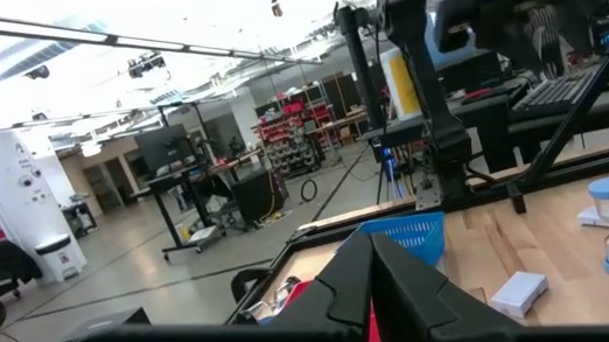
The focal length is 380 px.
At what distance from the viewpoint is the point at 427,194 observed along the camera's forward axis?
73.7 cm

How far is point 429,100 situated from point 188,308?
7.278 feet

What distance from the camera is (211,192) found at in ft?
12.667

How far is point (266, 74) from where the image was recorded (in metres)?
4.650

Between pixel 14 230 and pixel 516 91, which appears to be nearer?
pixel 516 91

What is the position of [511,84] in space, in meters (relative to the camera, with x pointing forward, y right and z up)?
(1.035, 0.591, 0.247)

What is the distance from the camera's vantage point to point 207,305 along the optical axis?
93.29 inches

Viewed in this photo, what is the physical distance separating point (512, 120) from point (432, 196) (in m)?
0.347

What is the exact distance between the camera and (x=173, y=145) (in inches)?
143.93

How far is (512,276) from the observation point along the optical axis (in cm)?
41.7

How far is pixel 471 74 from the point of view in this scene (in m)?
1.127

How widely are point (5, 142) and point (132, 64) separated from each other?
147.5cm

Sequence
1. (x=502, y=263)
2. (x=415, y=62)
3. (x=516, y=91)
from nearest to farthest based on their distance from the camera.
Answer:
(x=502, y=263) < (x=415, y=62) < (x=516, y=91)

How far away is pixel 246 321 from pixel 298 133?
400.9 cm

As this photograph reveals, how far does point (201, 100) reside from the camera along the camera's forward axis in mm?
4692

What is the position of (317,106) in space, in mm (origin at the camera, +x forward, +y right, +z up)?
(4551, 171, 765)

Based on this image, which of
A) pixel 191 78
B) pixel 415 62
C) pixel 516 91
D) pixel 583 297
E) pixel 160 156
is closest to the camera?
pixel 583 297

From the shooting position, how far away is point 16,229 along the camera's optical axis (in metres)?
3.792

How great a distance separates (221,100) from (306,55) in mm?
1169

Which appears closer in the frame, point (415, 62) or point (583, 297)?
point (583, 297)

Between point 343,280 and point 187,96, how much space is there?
4910mm

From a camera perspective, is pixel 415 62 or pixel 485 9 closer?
pixel 485 9

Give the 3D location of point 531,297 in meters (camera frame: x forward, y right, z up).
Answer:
(0.360, 0.230, -0.128)
